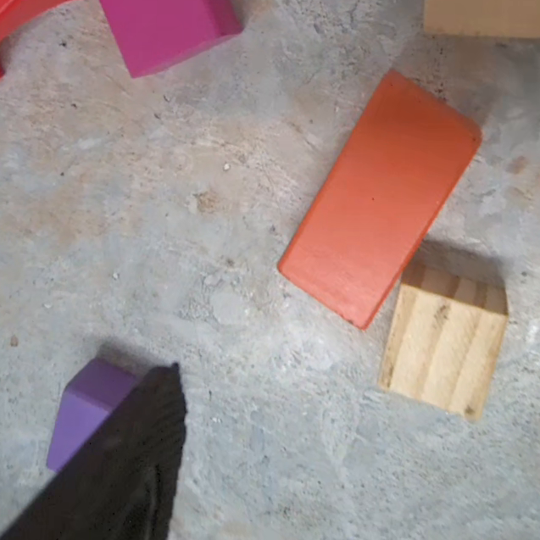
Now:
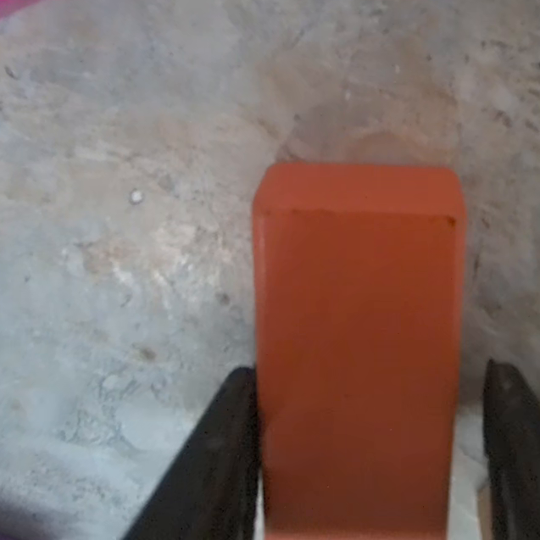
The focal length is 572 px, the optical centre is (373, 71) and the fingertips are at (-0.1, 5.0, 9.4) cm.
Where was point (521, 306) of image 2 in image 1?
[441, 234]
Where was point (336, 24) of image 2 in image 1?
[330, 70]
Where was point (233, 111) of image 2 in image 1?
[278, 118]
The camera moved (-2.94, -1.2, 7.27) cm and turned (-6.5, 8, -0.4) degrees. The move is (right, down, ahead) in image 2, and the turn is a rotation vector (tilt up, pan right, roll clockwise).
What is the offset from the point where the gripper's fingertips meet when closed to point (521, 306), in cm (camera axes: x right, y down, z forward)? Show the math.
In image 1: (441, 234)
Lens distortion: small
Without the rotation = (441, 234) rotated by (6.5, -8, 0.4) degrees = (359, 165)
Shift in x = 359 − 521 = -162 px
Pixels from centre = 359 − 373 = -14 px
Depth = (focal length × move right − pixels from centre × move ahead) / shift = (572 × (-2.94) − (-14) × 7.27) / (-162) = (-1681.68 − (-101.78)) / (-162) = -1579.9 / (-162) = 9.8 cm
Right of the camera ≈ 2.5 cm
Down from the camera ≈ 3.7 cm
From the fingertips = (right, down, depth) − fingertips = (2.5, 3.7, 9.8) − (-0.1, 5.0, 9.4) = (2.6, -1.3, 0.4) cm
If I closed now, would that point be between the fingertips? maybe
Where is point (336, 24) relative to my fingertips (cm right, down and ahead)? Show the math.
In image 1: (330, 70)
Lens distortion: small
Without the rotation = (330, 70) rotated by (6.5, -8, 0.4) degrees = (248, 3)
Shift in x = 248 − 336 = -88 px
Pixels from centre = 248 − 373 = -125 px
Depth = (focal length × move right − pixels from centre × move ahead) / shift = (572 × (-2.94) − (-125) × 7.27) / (-88) = (-1681.68 − (-908.75)) / (-88) = -772.93 / (-88) = 8.8 cm
Right of the camera = (x − centre x) × depth / focal length = (336 − 373) × 8.8 / 572 = -0.6 cm
Down from the camera = (y − centre y) × depth / focal length = (24 − 71) × 8.8 / 572 = -0.7 cm
From the fingertips = (right, down, depth) − fingertips = (-0.6, -0.7, 8.8) − (-0.1, 5.0, 9.4) = (-0.5, -5.7, -0.6) cm
If I closed now, would that point be between the fingertips? no
